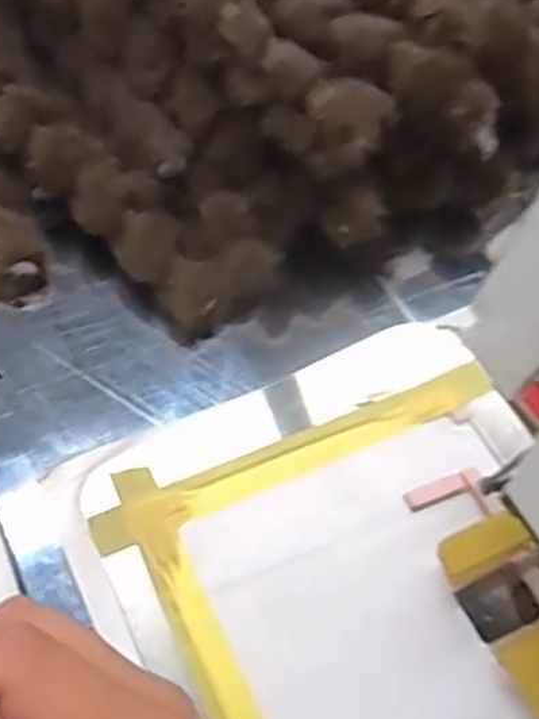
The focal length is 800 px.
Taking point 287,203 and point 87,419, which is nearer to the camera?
point 87,419

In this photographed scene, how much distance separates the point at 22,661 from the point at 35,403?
0.284 metres

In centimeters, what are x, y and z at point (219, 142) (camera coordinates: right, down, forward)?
(-3.4, -14.8, 53.6)

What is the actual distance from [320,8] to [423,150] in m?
0.118

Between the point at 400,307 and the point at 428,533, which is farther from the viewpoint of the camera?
the point at 400,307

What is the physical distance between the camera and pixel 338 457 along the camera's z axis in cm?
48.4

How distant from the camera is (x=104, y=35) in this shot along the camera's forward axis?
54.0 cm

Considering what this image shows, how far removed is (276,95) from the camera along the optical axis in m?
0.492

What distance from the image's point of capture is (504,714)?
1.382 feet

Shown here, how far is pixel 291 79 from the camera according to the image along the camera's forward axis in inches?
19.20

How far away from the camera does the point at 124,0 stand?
53.3 cm

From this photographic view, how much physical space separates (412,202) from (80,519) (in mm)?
322

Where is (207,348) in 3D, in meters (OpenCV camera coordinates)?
(-0.040, -0.008, 0.512)

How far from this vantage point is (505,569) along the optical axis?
18.47 inches

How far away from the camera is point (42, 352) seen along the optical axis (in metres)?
0.480

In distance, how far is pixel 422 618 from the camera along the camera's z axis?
17.45 inches

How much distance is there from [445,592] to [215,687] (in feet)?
0.444

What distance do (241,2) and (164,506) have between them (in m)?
0.325

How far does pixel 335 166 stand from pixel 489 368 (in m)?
0.178

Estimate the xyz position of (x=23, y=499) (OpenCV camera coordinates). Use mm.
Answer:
(-134, 76, 432)
